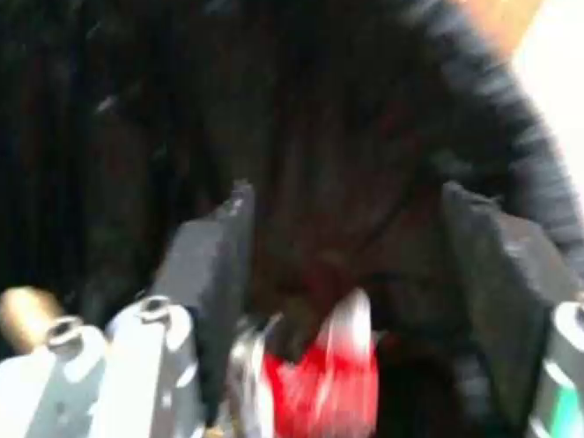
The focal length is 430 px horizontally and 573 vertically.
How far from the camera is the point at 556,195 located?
0.16 metres

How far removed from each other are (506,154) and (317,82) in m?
0.10

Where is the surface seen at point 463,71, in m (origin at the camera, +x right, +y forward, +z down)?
(0.079, 0.193, -0.051)

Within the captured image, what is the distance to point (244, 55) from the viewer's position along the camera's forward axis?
24.6cm

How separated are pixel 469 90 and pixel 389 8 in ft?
0.16

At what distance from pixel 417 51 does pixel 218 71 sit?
11.3cm

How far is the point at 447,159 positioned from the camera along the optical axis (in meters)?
0.21

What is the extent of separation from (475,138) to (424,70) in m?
0.04

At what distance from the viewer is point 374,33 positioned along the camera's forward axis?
21.3 centimetres

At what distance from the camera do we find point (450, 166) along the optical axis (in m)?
0.21

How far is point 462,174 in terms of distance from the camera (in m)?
0.20

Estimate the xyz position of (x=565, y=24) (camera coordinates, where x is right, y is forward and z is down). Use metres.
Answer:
(0.488, 0.730, -0.260)

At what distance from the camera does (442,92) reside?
0.667 ft

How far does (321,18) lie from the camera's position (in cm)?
22.3

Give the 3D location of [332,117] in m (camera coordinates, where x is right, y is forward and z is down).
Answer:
(0.023, 0.243, -0.043)

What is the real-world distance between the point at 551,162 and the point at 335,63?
0.370 ft

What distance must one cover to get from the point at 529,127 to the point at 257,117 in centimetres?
14.8

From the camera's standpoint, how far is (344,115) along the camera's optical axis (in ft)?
0.79
